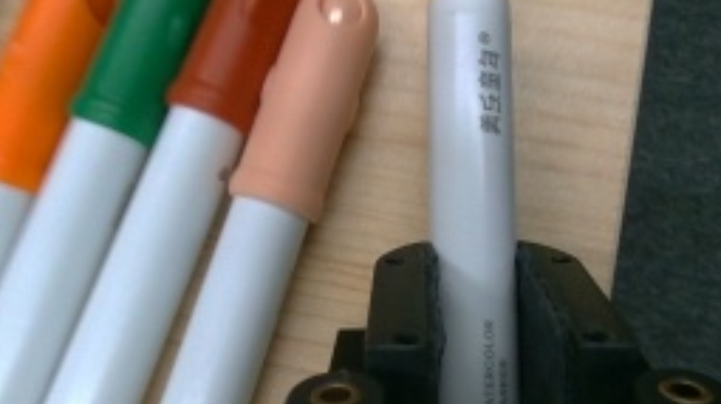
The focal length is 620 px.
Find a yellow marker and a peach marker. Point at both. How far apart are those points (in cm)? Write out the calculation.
Yellow marker: pixel (470, 176), depth ≈ 9.0 cm
Peach marker: pixel (295, 134), depth ≈ 11.3 cm
Difference across the image ≈ 3.2 cm
Depth difference = 11.3 - 9.0 = 2.3 cm
Total distance = √(difference across the image² + depth difference²) = √(3.2² + 2.3²) = 3.9 cm
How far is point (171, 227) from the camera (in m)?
0.112
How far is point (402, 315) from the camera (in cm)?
7.7
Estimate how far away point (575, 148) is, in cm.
12.7
